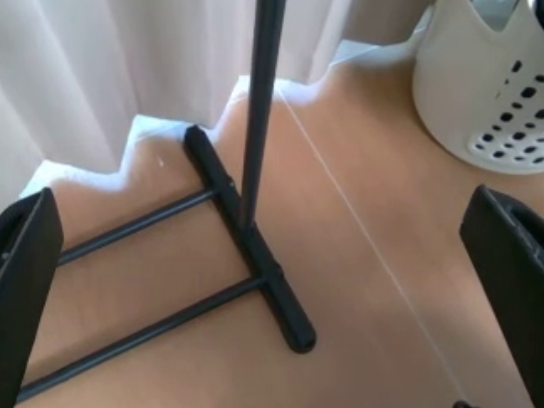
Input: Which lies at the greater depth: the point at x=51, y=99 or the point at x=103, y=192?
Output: point at x=103, y=192
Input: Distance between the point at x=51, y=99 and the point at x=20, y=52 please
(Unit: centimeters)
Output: 9.1
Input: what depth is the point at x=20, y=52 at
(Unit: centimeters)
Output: 61.5
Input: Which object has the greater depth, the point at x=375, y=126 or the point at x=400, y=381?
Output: point at x=375, y=126
